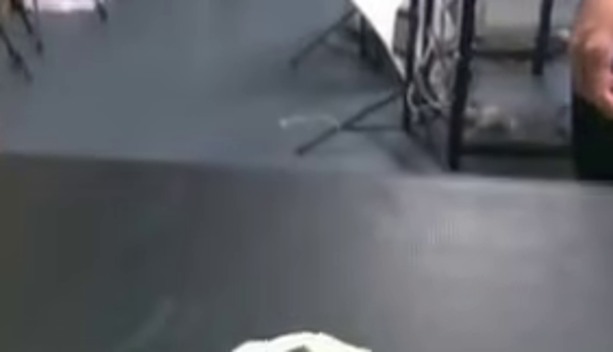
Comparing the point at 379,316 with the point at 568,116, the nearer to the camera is the point at 379,316.
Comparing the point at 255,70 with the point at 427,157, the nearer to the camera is the point at 427,157.
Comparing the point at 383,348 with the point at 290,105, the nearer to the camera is the point at 383,348.
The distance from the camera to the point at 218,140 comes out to 2.67 metres.
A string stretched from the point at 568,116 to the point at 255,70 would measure 1.39 metres.
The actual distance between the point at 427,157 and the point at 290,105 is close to 0.73 metres.
